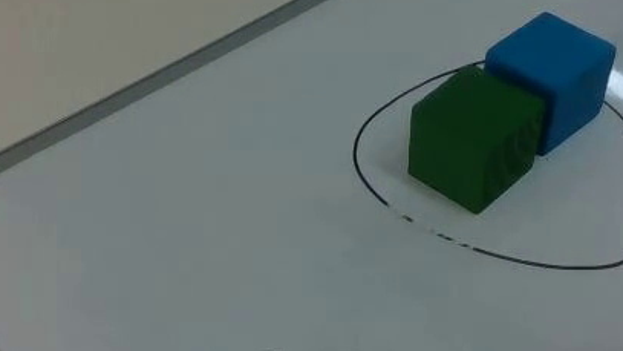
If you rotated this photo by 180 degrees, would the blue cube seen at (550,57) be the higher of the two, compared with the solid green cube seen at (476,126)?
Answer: no
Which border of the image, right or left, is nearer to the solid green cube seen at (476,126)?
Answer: right
